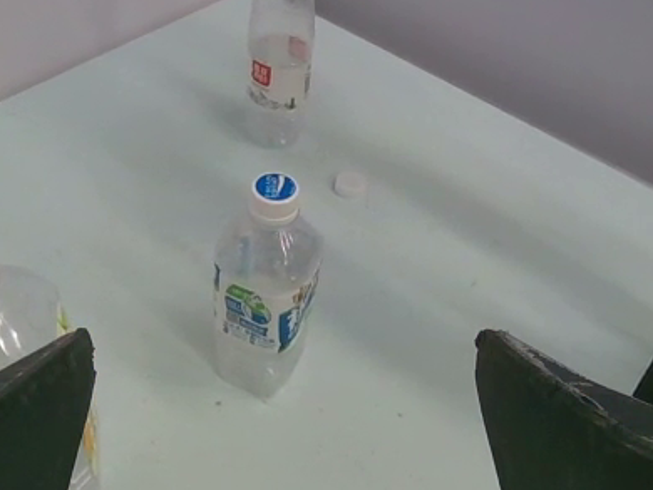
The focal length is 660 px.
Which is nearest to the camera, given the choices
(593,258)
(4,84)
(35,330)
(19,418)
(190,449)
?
(19,418)

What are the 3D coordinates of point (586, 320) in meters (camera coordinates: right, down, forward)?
(0.241, 0.070, 0.616)

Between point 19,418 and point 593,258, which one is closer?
point 19,418

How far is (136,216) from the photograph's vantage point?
0.632 meters

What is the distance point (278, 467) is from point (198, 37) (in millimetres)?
590

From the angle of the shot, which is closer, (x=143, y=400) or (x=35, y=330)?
(x=35, y=330)

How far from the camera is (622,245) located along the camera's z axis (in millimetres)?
689

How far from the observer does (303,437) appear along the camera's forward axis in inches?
19.72

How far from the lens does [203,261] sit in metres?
0.605

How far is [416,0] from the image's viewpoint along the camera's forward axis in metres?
0.900

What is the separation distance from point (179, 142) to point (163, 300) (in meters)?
0.214

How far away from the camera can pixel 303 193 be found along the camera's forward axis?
682 mm

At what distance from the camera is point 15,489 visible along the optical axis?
0.104 meters

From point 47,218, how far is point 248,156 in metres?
0.218

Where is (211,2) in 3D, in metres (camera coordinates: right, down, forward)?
(-0.162, -0.341, 0.923)

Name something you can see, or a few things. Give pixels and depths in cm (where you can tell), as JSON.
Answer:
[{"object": "yellow label", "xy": [91, 445]}, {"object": "loose small white cap", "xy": [349, 183], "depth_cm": 69.8}, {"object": "blue label", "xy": [267, 305], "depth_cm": 42.9}]

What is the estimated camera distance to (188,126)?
731 mm

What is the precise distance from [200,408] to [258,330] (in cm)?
10.2
